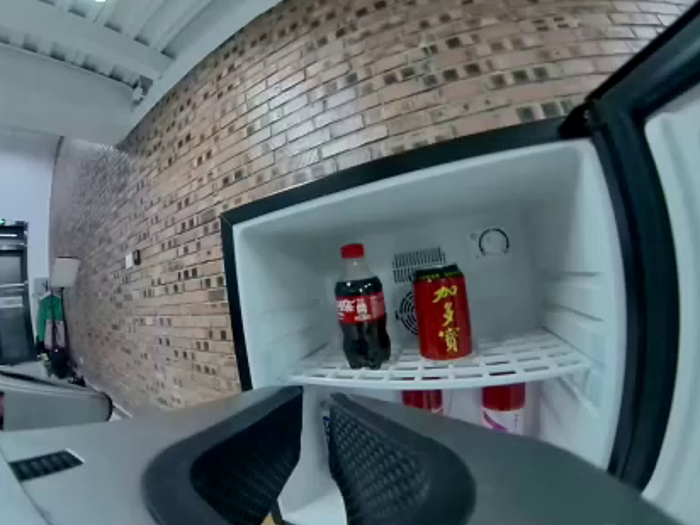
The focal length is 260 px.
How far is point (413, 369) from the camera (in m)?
0.280
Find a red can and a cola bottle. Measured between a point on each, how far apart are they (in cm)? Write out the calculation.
Red can: at (440, 313), depth ≈ 27.5 cm
Cola bottle: at (361, 306), depth ≈ 30.1 cm
Gap in the image plane ≈ 8.9 cm
Depth gap = 30.1 - 27.5 = 2.6 cm
Total distance = √(gap in the image plane² + depth gap²) = √(8.9² + 2.6²) = 9.3 cm
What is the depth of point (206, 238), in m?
1.122
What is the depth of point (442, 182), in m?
0.220
